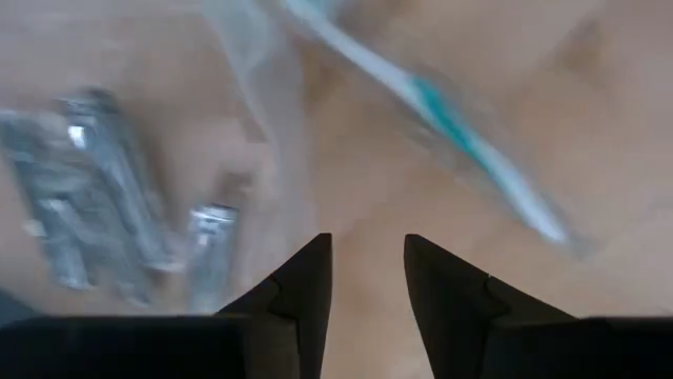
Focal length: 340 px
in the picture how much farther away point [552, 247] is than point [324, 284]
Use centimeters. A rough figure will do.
8
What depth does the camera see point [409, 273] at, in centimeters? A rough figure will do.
10
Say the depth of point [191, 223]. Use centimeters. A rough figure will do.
16
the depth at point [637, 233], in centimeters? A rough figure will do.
16
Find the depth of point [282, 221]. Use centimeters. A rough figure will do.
16
